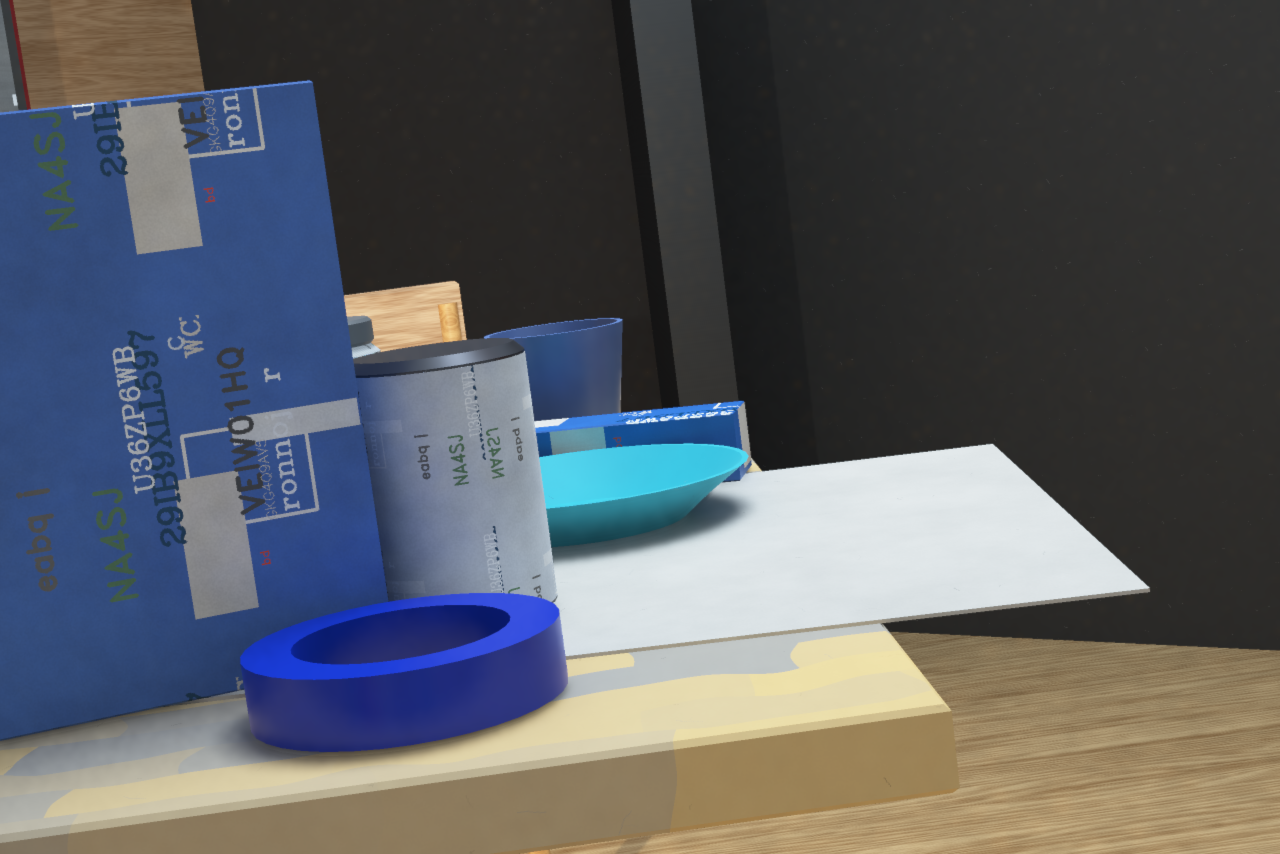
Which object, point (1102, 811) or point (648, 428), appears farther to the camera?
point (1102, 811)

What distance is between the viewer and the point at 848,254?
3747 mm

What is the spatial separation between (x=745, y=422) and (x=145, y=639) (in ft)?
1.447

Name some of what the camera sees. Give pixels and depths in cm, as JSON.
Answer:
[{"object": "can", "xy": [456, 470], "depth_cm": 73.8}]

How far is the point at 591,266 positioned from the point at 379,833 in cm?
356.4

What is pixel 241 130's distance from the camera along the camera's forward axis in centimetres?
69.3

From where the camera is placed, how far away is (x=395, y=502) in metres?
0.743

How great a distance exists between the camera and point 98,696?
0.692 meters

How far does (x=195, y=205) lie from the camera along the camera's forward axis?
69.0 centimetres

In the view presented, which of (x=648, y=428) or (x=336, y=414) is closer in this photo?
(x=336, y=414)

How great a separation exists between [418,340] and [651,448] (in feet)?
5.813

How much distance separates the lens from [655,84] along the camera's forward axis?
329.8cm

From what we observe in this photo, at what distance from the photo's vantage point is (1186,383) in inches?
133.78

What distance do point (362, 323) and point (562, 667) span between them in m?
0.470

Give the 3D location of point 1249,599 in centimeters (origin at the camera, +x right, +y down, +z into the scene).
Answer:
(107.7, 30.5, 340.3)

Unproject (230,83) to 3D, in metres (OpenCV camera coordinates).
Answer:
(-0.989, -0.830, 4.652)

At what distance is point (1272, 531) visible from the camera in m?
3.356
